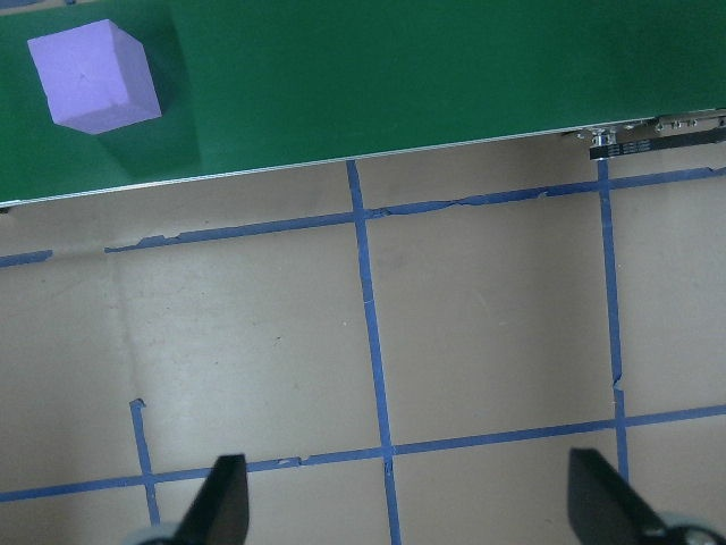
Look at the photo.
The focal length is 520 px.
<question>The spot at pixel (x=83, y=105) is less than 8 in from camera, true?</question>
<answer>No.</answer>
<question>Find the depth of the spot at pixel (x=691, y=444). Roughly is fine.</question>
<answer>Approx. 54 cm.</answer>
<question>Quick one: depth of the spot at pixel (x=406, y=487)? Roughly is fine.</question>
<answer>Approx. 54 cm.</answer>
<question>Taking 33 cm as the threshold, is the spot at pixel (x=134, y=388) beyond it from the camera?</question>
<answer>Yes.</answer>
